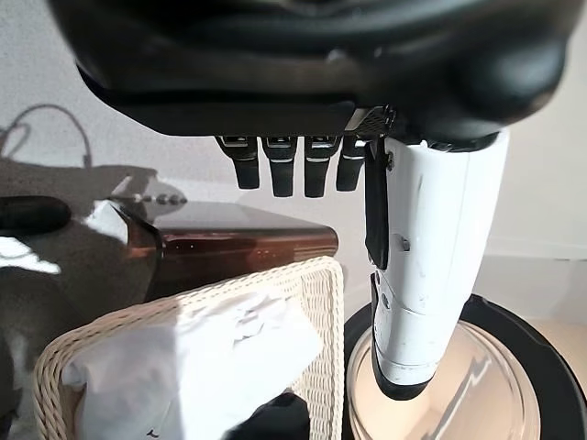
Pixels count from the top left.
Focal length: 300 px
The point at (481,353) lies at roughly 43.7 cm from the camera.
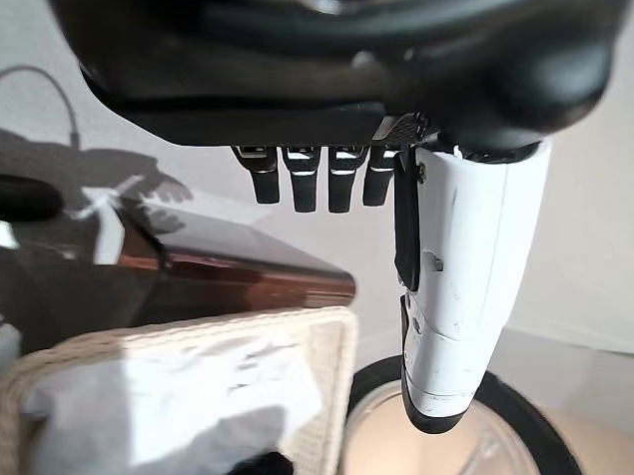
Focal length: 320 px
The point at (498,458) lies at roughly 41.6 cm from the camera.
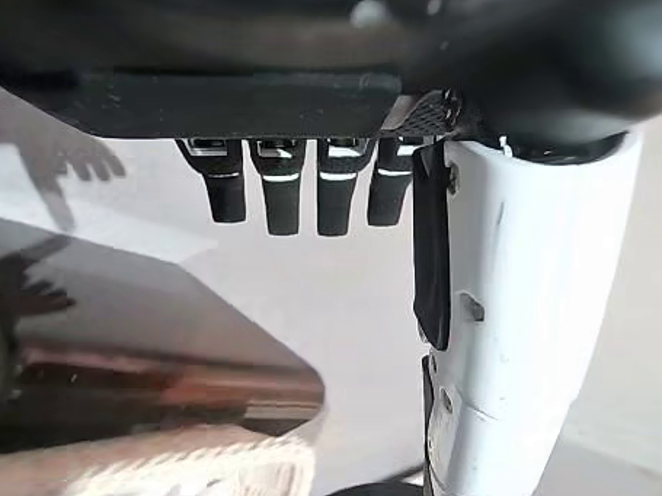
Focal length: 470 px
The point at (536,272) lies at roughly 6.4 cm from the camera.
